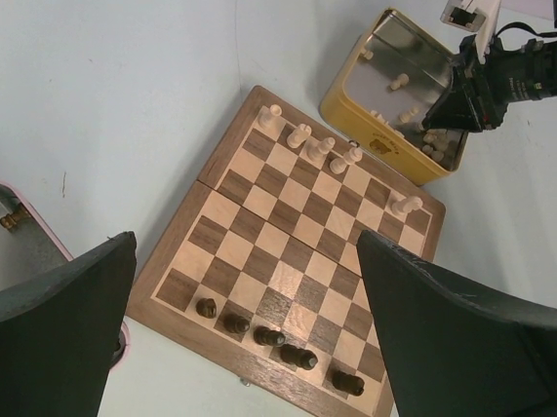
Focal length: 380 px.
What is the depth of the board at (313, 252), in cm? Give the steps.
Real size: about 28.4 cm
Edge pixels: (245, 379), (367, 155)
Apparent size = sqrt((367 - 245)^2 + (379 - 155)^2) = 255 px
Distance from the camera = focal length * real size / apparent size = 380 * 28.4 / 255 = 42.3 cm
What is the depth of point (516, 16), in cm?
69.1
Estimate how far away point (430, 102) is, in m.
0.554
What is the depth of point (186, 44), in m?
0.459
